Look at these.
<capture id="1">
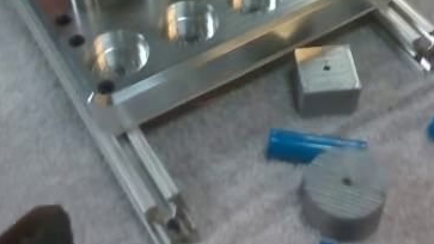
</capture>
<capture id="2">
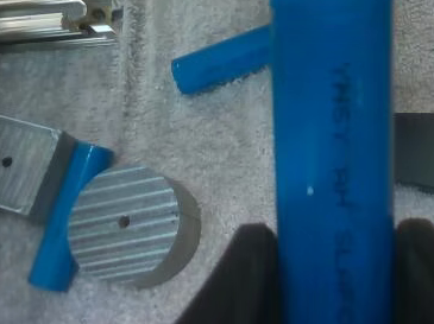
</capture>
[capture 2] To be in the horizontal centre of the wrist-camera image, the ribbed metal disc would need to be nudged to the right.
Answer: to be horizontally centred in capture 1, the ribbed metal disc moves left.
